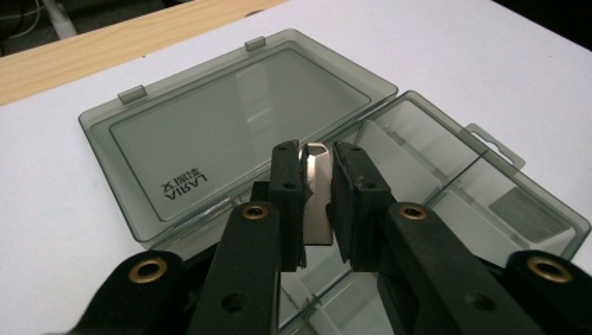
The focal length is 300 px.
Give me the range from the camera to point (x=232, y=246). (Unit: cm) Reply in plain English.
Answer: The estimated depth of point (x=232, y=246) from the camera is 6.2 centimetres.
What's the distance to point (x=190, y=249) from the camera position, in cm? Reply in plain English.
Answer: The estimated depth of point (x=190, y=249) from the camera is 18.1 centimetres.
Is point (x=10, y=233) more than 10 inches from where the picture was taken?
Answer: No.
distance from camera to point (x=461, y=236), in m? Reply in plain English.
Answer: The camera sees point (x=461, y=236) at a depth of 0.177 metres.
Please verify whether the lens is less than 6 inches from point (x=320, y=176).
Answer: Yes.
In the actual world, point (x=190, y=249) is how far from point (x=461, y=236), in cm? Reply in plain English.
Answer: Point (x=461, y=236) lies at a distance from point (x=190, y=249) of about 16.1 centimetres.
